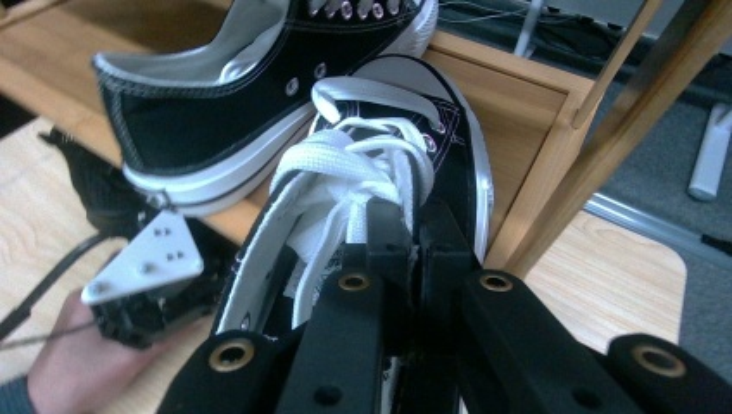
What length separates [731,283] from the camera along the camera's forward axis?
0.985 m

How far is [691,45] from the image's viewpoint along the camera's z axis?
0.218 ft

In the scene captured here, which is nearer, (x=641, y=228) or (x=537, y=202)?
(x=537, y=202)

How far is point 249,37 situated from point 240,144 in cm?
6.2

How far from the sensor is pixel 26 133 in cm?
51.2

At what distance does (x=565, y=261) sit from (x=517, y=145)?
21.9 cm

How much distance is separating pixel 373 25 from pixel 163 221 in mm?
196

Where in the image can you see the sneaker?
(380, 173)

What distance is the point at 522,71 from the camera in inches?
10.59

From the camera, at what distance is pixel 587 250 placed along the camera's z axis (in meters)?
0.397

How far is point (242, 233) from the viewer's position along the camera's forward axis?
191 mm

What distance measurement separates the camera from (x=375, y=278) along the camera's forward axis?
2.91 inches

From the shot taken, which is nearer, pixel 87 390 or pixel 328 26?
pixel 328 26

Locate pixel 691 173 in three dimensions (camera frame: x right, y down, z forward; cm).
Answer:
(105.6, -10.7, 120.5)

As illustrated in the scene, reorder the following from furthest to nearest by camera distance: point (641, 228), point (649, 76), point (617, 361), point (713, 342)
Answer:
point (641, 228) → point (713, 342) → point (649, 76) → point (617, 361)

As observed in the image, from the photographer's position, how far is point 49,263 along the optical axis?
396 mm

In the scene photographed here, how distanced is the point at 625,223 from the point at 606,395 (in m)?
1.288

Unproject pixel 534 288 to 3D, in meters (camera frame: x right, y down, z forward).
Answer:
(0.168, 0.082, 0.373)
